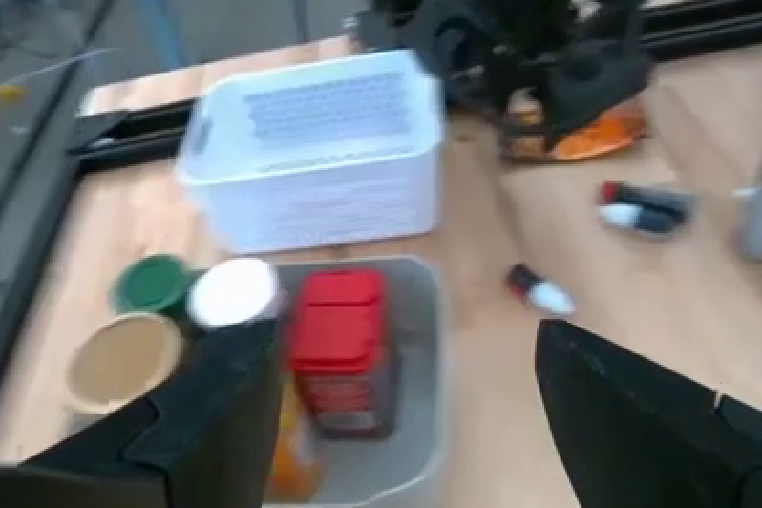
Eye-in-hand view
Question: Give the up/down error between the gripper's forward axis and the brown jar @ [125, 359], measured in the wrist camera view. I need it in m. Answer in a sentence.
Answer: For the arm to point straight at the brown jar @ [125, 359], its up/down shift in the gripper's own frame is 0.099 m down.

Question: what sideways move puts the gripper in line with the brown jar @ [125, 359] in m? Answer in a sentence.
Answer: The horizontal offset in the image from the tool tip to the brown jar @ [125, 359] is 0.124 m left.

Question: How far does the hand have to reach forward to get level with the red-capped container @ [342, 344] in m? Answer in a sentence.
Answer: Moving straight along its axis, the tool tip reaches the level of the red-capped container @ [342, 344] after 0.185 m.

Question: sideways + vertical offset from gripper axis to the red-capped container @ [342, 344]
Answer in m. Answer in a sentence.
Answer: To center the red-capped container @ [342, 344] on the tool axis, the gripper moves 0.019 m left and 0.102 m down.

